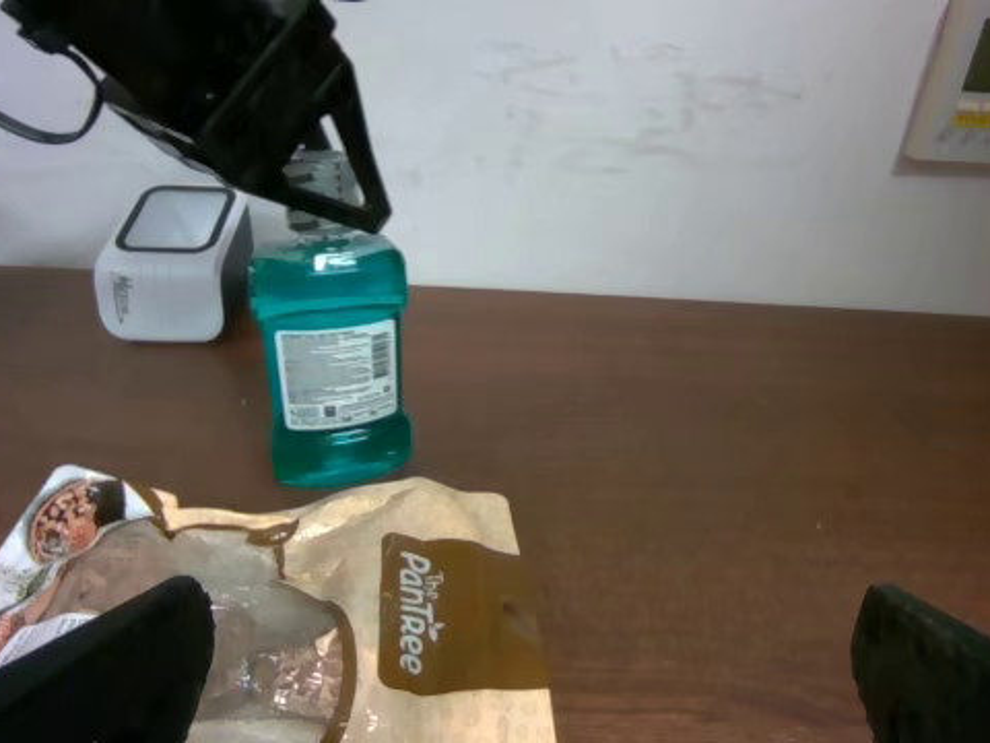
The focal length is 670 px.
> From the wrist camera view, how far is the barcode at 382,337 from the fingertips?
~0.262 m
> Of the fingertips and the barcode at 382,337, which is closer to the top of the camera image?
the barcode at 382,337
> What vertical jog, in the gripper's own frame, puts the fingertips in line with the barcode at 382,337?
down: 0.055 m
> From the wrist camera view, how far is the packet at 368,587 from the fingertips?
~0.202 m
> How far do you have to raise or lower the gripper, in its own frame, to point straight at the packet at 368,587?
down: 0.126 m
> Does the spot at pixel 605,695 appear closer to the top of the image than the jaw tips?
no
